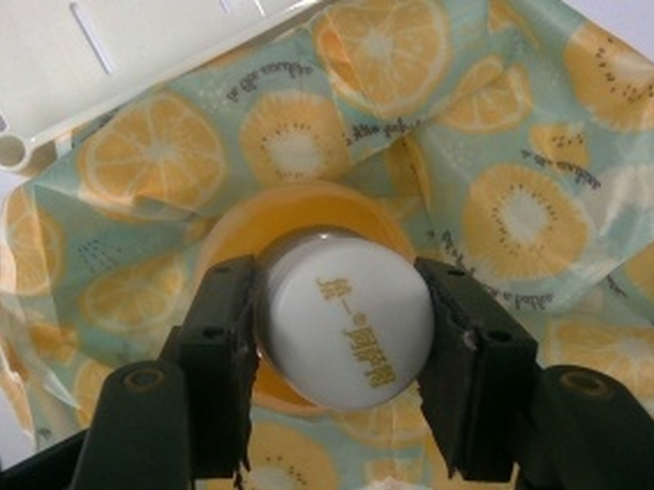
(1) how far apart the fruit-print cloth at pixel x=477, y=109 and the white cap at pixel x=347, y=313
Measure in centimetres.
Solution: 16 centimeters.
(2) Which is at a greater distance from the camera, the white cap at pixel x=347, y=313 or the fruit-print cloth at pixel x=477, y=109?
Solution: The fruit-print cloth.
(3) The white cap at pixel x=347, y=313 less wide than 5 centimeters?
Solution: Yes.
